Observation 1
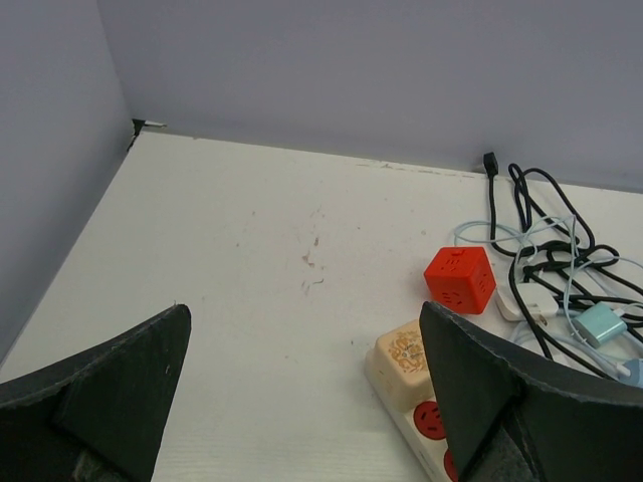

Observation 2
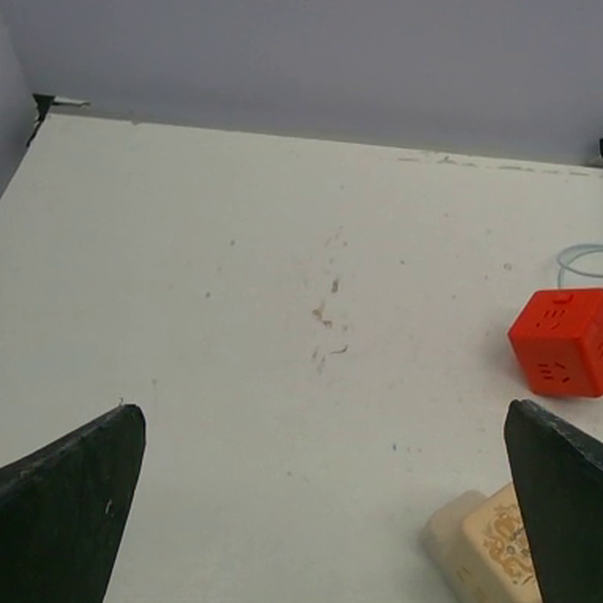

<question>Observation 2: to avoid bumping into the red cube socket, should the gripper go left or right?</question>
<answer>Left.</answer>
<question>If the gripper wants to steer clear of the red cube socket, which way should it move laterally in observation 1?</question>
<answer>Left.</answer>
